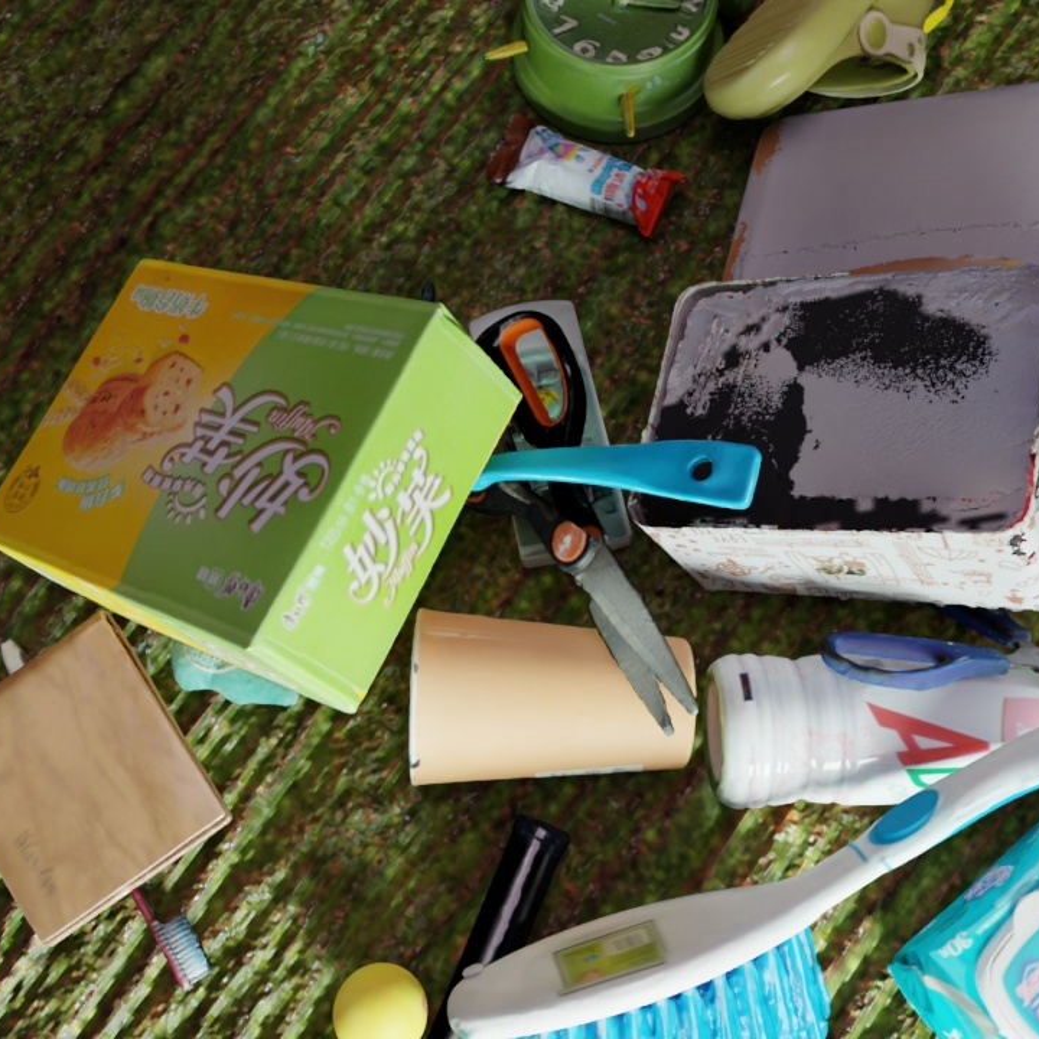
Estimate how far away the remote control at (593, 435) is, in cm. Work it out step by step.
Edge pixels: (491, 310), (553, 563)
Physical span parallel to the image plane ≈ 13.0 cm
Span in the image = √((553 − 491)² + (563 − 310)²) = 260 px
Focal length ≈ 1320 px
Distance = focal length × physical span / span in the image = 1320 × 13.0 / 260 = 66.0 cm
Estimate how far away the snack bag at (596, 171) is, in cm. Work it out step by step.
Edge pixels: (497, 146), (665, 208)
Physical span parallel to the image plane ≈ 9.4 cm
Span in the image = √((665 − 497)² + (208 − 146)²) = 179 px
Distance = focal length × physical span / span in the image = 1320 × 9.4 / 179 = 69.3 cm
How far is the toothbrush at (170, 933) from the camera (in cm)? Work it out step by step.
Edge pixels: (13, 641), (199, 982)
Physical span parallel to the image plane ≈ 17.9 cm
Span in the image = √((199 − 13)² + (982 − 641)²) = 388 px
Distance = focal length × physical span / span in the image = 1320 × 17.9 / 388 = 60.9 cm
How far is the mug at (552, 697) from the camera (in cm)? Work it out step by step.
Edge pixels: (408, 717), (695, 717)
Physical span parallel to the image plane ≈ 12.8 cm
Span in the image = 695 − 408 = 287 px
Distance = focal length × physical span / span in the image = 1320 × 12.8 / 287 = 58.9 cm
